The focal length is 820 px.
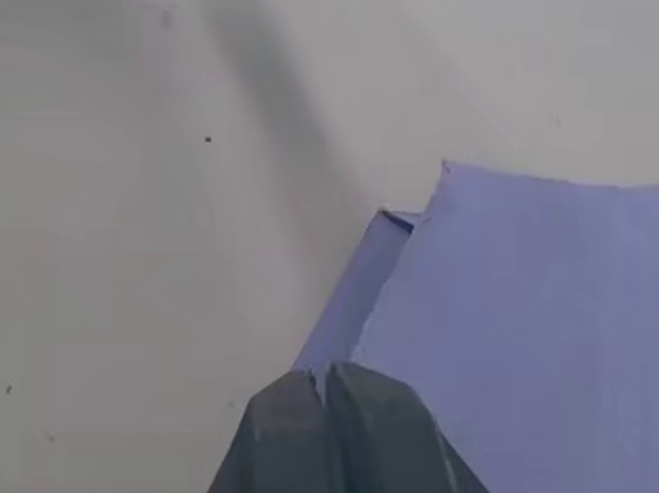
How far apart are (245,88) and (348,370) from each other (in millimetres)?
109

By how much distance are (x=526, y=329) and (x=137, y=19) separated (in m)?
0.11

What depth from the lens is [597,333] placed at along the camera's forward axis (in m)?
0.14

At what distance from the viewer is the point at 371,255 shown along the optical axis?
15.6cm

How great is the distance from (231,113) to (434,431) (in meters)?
0.12

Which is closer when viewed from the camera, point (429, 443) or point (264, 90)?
point (429, 443)

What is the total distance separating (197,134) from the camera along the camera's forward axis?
170 mm

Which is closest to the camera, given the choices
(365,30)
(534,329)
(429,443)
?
(429,443)

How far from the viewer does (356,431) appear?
2.96 inches

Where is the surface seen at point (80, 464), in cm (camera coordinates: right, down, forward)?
(-3.6, 3.2, 11.5)

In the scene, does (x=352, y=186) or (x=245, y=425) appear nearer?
(x=245, y=425)

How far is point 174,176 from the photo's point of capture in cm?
16.0

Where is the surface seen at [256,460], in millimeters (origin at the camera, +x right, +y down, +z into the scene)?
(-6, 19, 71)

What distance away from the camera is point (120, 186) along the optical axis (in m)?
0.15

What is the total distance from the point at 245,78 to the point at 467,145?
0.169 ft

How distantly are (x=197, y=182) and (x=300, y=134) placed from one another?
0.093ft

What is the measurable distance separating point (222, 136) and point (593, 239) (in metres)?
0.08

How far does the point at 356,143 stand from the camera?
180 mm

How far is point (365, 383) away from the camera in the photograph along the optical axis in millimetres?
83

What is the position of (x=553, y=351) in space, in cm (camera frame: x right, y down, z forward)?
(3.8, 1.8, 14.1)

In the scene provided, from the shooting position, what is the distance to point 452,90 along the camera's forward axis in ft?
0.66

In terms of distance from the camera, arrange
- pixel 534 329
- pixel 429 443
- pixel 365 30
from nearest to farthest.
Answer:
pixel 429 443, pixel 534 329, pixel 365 30
